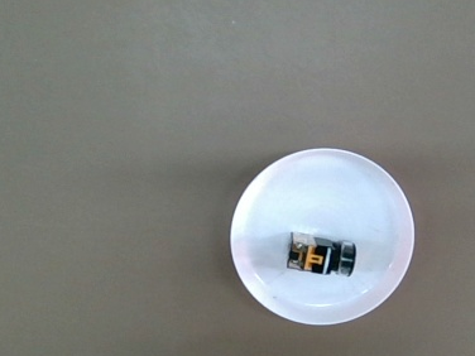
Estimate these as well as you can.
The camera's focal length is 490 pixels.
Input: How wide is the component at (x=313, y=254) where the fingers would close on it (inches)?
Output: It measures about 1.4 in.
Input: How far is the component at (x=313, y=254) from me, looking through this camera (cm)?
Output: Roughly 47.9 cm from the viewpoint.
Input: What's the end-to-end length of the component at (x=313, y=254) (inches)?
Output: Estimated 2.6 in.
